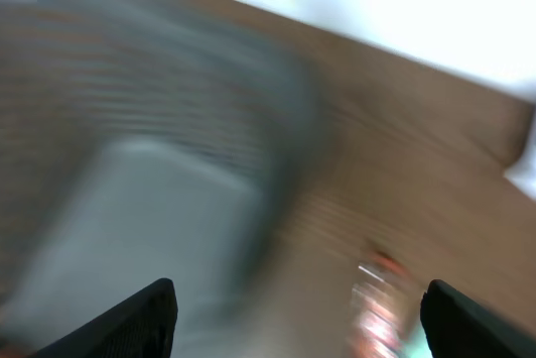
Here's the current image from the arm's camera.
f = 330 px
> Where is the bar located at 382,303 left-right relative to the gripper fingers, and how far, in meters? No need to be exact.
Looks like 0.11 meters right.
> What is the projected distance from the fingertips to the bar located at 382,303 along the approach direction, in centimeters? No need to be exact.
I'd say 25 centimeters.
